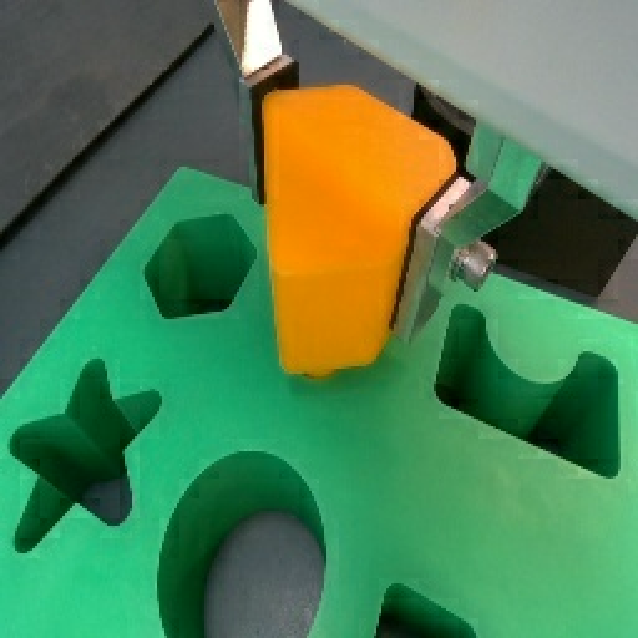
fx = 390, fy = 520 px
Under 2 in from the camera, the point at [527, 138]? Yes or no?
no

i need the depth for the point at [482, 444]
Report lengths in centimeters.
13.5 cm

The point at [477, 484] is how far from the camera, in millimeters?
129 mm

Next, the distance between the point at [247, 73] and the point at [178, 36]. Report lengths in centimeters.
29.8 cm

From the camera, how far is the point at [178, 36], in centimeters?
37.5 cm

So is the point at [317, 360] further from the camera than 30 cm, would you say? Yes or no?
no

